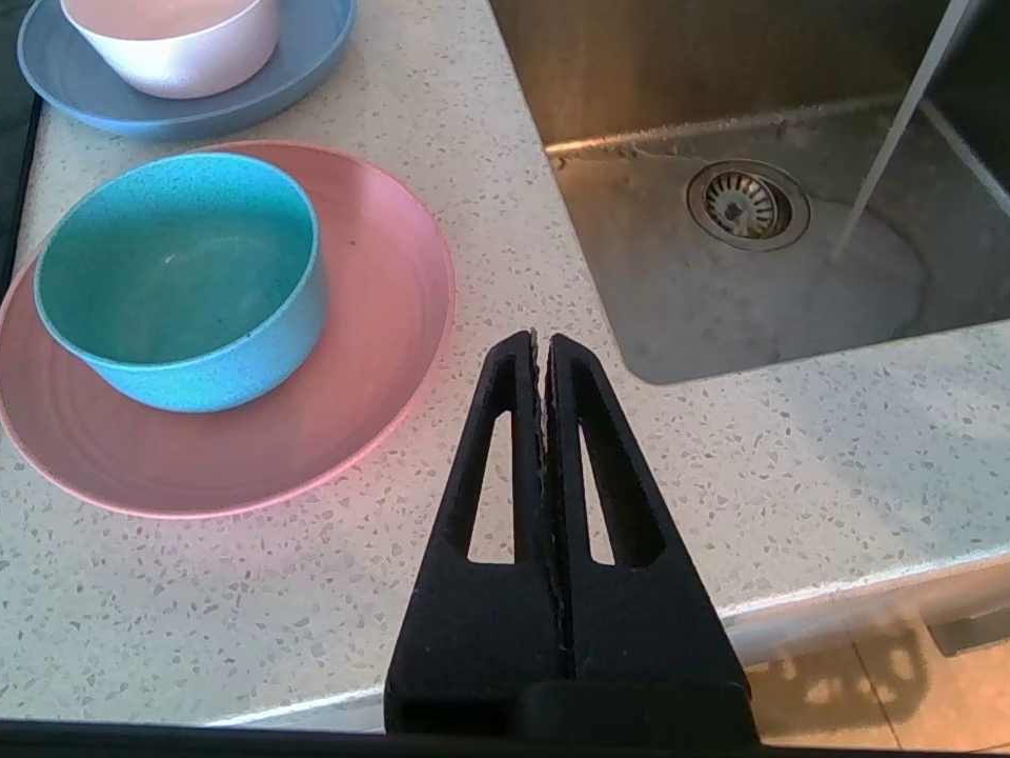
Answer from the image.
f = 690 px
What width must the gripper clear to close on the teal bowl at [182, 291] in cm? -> 11.5 centimeters
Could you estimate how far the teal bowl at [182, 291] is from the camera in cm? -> 32.7 centimeters
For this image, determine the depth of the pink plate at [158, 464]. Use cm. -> 29.2 centimeters
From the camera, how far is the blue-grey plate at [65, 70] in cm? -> 39.6 centimeters
